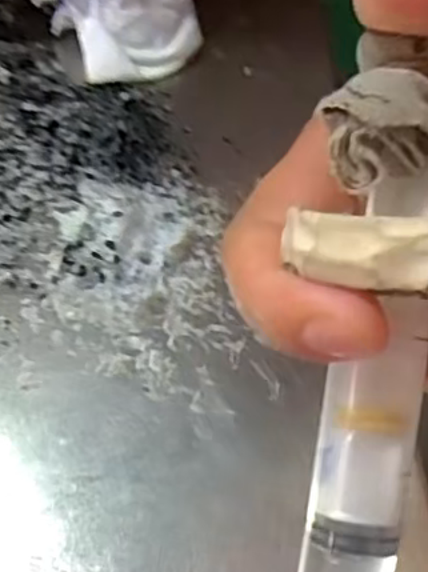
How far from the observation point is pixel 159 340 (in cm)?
28.7

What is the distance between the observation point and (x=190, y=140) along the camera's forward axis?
34.7 cm

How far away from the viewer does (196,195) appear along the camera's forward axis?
0.330 m

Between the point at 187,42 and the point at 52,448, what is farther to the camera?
the point at 187,42

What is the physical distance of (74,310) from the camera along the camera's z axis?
0.956 ft

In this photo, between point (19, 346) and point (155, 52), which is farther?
point (155, 52)

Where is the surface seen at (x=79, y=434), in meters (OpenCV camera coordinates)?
(-0.048, 0.052, 0.262)

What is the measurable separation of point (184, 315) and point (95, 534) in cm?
9.3

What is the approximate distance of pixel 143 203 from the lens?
1.047 ft

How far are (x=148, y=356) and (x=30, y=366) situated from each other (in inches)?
1.73

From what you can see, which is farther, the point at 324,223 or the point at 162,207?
the point at 162,207

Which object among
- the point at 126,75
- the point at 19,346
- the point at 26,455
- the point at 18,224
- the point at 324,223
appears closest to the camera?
the point at 324,223

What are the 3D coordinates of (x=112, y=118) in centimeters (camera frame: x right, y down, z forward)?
(-4.5, -7.3, 34.3)

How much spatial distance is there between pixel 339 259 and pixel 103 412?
0.170m

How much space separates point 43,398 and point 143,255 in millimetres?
70

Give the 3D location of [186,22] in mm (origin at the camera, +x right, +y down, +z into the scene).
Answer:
(-14, -122, 370)

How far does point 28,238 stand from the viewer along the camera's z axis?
30.9cm

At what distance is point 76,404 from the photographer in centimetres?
26.9

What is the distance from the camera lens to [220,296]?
30.1cm

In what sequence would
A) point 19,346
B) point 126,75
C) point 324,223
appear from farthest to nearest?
point 126,75, point 19,346, point 324,223

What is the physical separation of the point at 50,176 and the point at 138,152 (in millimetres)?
40

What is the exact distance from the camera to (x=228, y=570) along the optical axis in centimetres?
23.7

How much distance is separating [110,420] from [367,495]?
15.3cm
